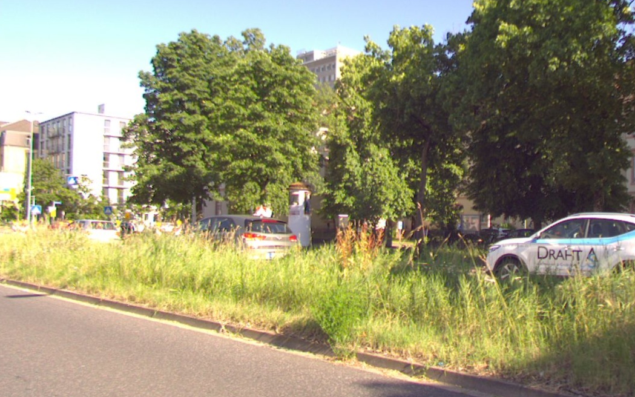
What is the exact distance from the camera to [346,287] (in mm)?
7416

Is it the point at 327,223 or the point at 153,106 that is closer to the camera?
the point at 153,106

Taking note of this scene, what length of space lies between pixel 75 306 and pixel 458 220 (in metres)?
27.6

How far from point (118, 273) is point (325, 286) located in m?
5.49

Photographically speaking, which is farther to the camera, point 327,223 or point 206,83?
point 327,223

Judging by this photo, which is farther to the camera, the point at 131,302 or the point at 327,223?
the point at 327,223

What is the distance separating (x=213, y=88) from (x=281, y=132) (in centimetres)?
1431

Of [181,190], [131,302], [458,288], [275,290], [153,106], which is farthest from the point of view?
[153,106]

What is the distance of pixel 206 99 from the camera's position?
48.3 metres

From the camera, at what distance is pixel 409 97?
2634cm

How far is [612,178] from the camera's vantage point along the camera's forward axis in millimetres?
21158

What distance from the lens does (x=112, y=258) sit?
12.9 m

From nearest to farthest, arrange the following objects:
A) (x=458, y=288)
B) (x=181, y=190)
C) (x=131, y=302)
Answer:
(x=458, y=288) < (x=131, y=302) < (x=181, y=190)

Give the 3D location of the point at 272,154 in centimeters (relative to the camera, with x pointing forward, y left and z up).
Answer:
(3794, 270, 268)

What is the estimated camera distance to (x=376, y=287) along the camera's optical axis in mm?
7297

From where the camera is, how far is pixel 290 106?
3786 cm

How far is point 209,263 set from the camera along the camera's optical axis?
1019 cm

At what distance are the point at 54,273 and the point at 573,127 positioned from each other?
2188 centimetres

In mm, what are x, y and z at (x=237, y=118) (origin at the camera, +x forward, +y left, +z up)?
(38397, 4829, 4781)

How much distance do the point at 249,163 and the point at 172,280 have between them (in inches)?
1140

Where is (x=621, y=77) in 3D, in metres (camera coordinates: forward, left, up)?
(22.40, -11.92, 4.66)

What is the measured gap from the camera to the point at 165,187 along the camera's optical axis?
157ft

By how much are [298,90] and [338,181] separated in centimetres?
2090
